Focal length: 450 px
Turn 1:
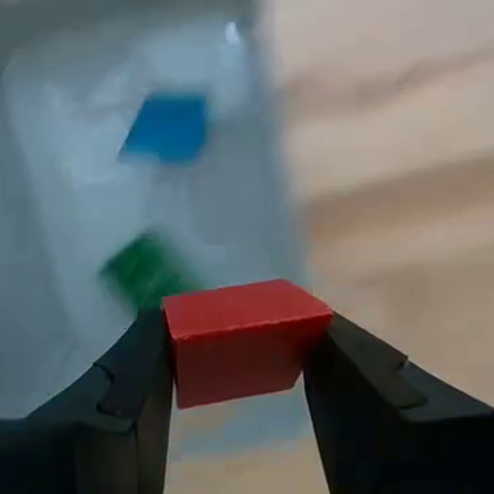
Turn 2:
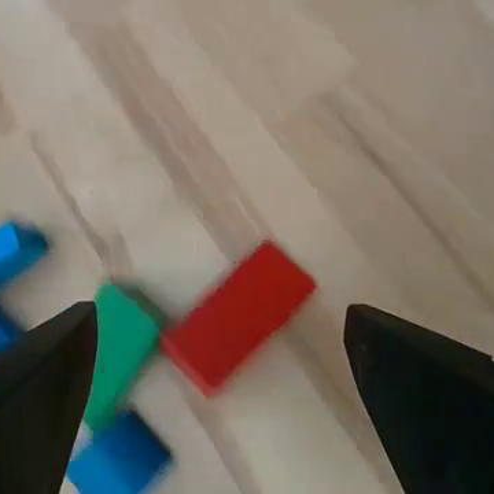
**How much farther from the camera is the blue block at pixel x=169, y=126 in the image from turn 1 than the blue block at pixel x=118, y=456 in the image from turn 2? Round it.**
5 centimetres

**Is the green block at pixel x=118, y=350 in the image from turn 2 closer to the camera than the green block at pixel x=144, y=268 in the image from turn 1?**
yes

